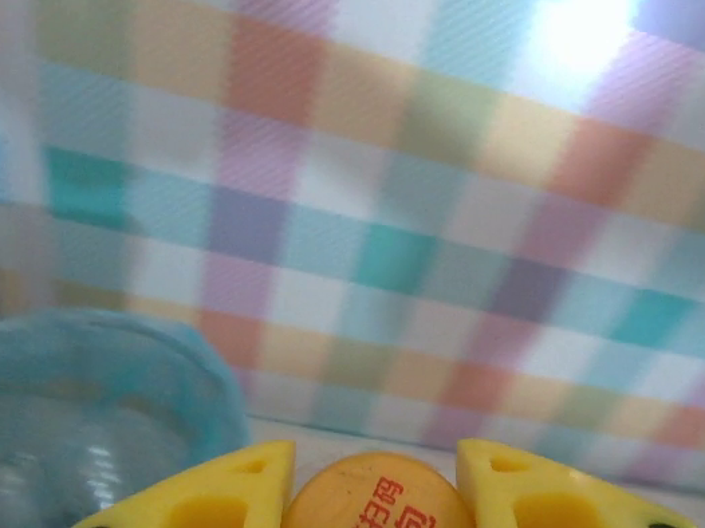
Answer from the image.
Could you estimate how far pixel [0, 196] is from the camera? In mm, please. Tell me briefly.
588 mm, roughly.
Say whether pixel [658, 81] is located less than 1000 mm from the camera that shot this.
Yes.
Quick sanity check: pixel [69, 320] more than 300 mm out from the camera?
Yes.
